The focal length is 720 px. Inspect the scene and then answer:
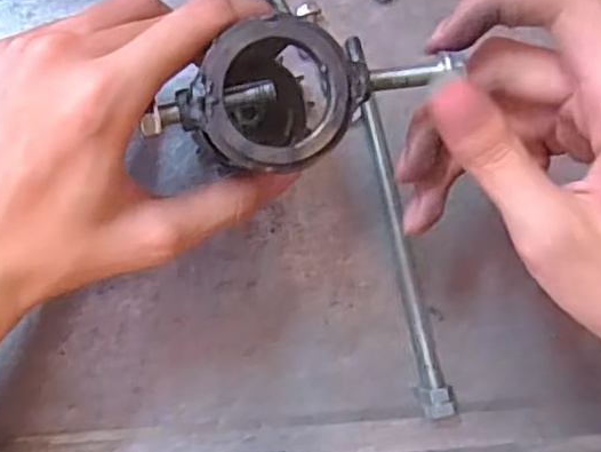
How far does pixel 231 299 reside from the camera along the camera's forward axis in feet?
1.075

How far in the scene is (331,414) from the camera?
1.081 feet

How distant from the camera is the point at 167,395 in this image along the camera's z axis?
12.69 inches

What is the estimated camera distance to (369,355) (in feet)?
1.098

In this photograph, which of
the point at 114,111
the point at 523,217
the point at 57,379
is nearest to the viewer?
the point at 114,111

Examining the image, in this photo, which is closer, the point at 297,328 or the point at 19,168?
the point at 19,168

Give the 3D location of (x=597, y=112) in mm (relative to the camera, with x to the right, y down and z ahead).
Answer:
(88, -34, 227)

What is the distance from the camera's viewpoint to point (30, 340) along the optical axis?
31.1 cm

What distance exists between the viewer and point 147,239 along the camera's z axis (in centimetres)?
23.5

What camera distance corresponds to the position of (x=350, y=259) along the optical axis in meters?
0.335

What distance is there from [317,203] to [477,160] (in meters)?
0.109

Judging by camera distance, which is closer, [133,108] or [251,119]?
[133,108]

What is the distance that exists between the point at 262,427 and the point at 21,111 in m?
0.182

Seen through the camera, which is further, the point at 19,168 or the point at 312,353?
the point at 312,353

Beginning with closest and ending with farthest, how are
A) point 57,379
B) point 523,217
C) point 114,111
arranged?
1. point 114,111
2. point 523,217
3. point 57,379

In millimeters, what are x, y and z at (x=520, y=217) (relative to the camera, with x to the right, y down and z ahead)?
(67, -3, 235)

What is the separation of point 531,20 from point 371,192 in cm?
12.4

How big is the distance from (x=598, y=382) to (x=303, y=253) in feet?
0.468

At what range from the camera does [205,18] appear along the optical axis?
22.0 cm

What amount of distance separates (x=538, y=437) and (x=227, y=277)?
0.154m

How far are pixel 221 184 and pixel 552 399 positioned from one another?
0.186m

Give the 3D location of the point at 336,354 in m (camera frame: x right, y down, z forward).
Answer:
(0.015, 0.057, 0.332)

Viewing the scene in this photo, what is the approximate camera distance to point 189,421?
0.324 m
